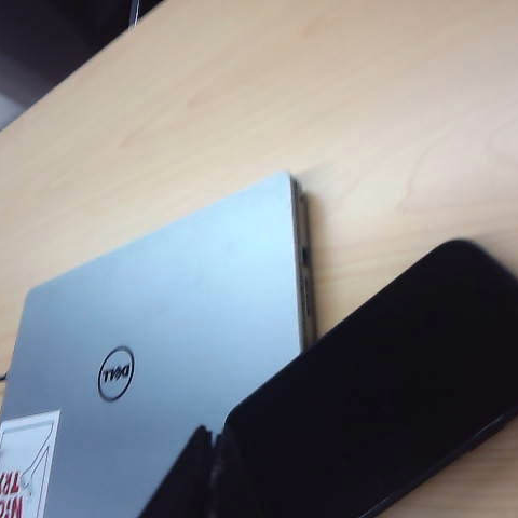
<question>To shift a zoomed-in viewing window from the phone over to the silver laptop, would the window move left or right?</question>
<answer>left</answer>
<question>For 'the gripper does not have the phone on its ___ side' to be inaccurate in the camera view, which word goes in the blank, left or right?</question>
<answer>right</answer>
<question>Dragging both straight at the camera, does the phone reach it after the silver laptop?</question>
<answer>no</answer>
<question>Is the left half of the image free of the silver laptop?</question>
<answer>no</answer>
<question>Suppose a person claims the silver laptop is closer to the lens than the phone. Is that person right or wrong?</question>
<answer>wrong</answer>
